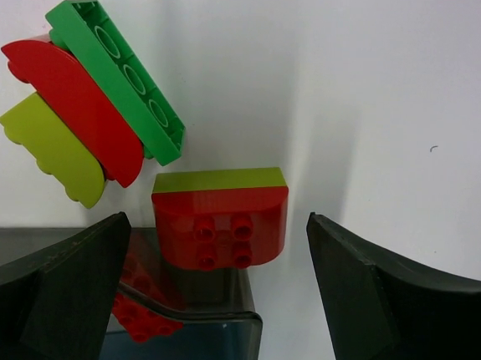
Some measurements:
distance, fingertips to the green brick at pixel (120, 77) ... 7.3 centimeters
nearer jaws the yellow-green brick at pixel (50, 147) vs the dark grey bin at pixel (212, 344) ... the yellow-green brick
lateral move to align with the rounded red brick at pixel (74, 105) ... left: 5.0 centimeters
fingers to the rounded red brick at pixel (74, 105) forward along the approach axis ... 1.5 centimeters
